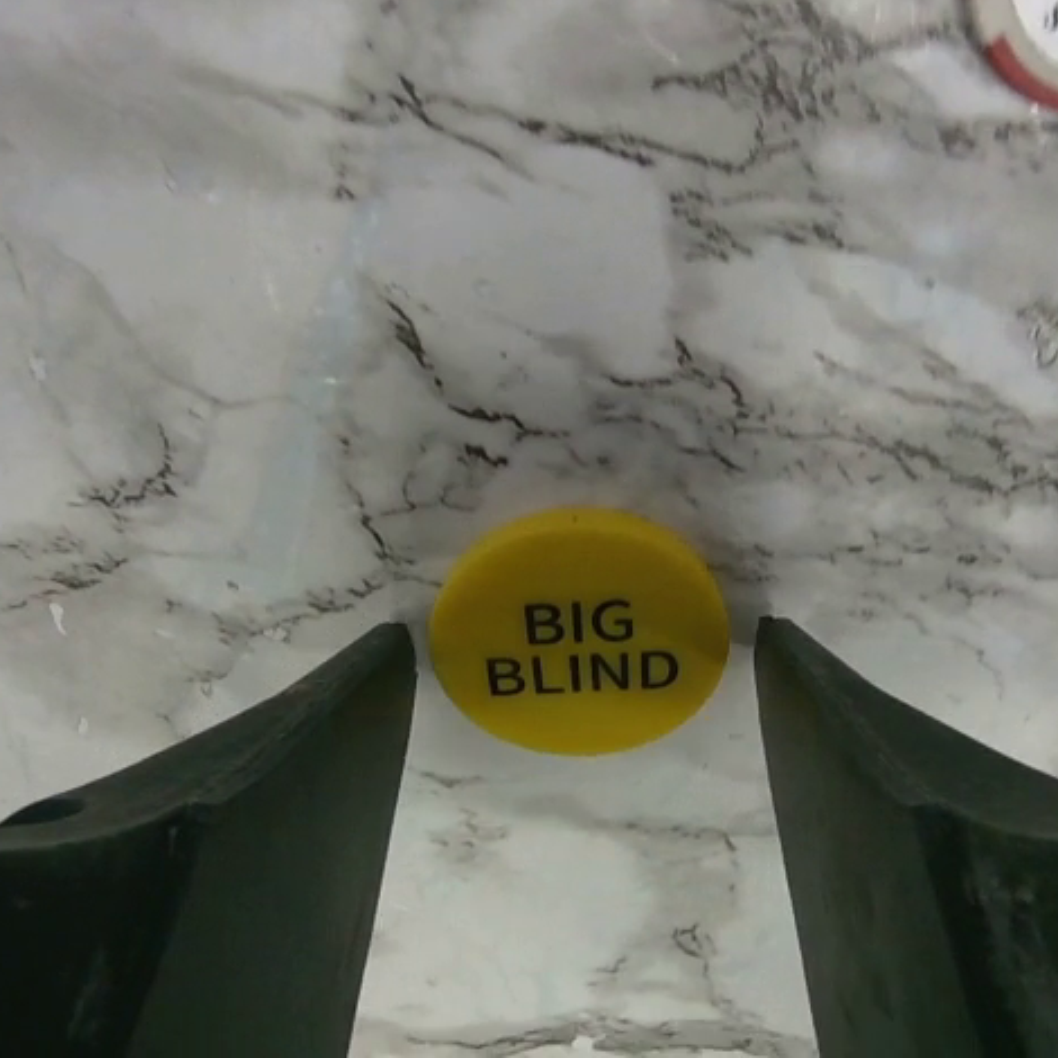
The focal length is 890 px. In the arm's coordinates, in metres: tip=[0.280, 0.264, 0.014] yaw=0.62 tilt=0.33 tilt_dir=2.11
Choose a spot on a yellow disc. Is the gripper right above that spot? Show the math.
Yellow disc: pixel (577, 624)
Going straight down, the gripper lands at: (584, 639)
Offset right in the image ≈ -0.001 m
Offset up in the image ≈ 0.007 m
Image right, in the arm's axes = (cos(yaw), sin(yaw)) = (cos(0.62), sin(0.62)) = (0.814, 0.581)
Image up, in the arm's axes = (-sin(yaw), cos(yaw)) = (-0.581, 0.814)
Move = offset right × image right + offset up × image up = -0.001 × (0.814, 0.581) + 0.007 × (-0.581, 0.814) = (-0.005, 0.005) m
New position = tip + move = (0.280, 0.264) + (-0.005, 0.005) = (0.275, 0.269) m
Distance to move = √((-0.005)² + 0.005²) = 0.007 m
Lined up (within 0.02 m)? 0.007 < 0.02, so yes
